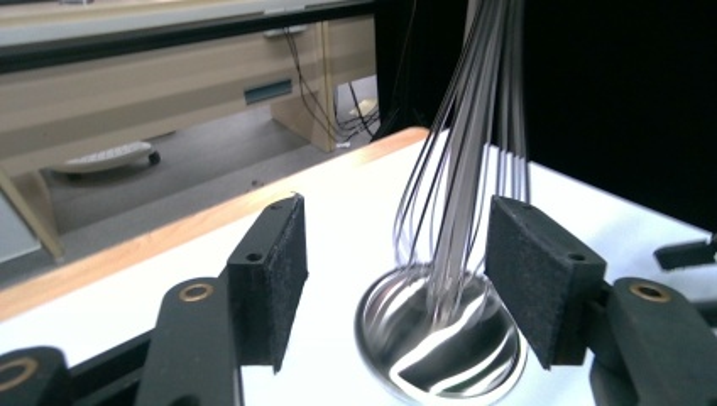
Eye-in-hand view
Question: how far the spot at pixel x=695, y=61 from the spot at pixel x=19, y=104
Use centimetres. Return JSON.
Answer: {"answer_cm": 179.9}

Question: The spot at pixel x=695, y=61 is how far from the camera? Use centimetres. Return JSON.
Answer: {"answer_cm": 84.6}

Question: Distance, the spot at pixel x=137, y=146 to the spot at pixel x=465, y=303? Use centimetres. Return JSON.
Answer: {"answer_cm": 189.1}

